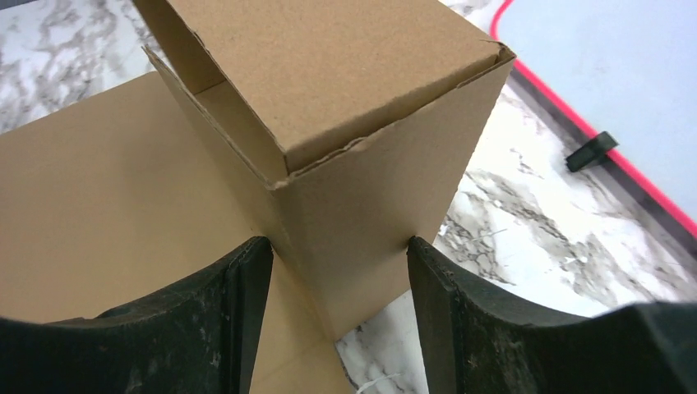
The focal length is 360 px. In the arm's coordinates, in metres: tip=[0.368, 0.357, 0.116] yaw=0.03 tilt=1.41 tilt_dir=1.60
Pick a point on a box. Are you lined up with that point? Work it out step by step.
Box: pixel (334, 92)
Spot straight below the gripper: (338, 244)
Error right in the picture ≈ 0.005 m
Error up in the picture ≈ 0.000 m
Picture right, in the arm's axes = (cos(yaw), sin(yaw)) = (cos(0.03), sin(0.03)) = (1.000, 0.030)
Picture up, in the arm's axes = (-sin(yaw), cos(yaw)) = (-0.030, 1.000)
Move = error right × picture right + error up × picture up = 0.005 × (1.000, 0.030) + 0.000 × (-0.030, 1.000) = (0.005, 0.000) m
Target = tip + move = (0.368, 0.357) + (0.005, 0.000) = (0.373, 0.357) m
Distance to move = √(0.005² + 0.000²) = 0.005 m
Lined up (within 0.02 m)? 0.005 < 0.02, so yes
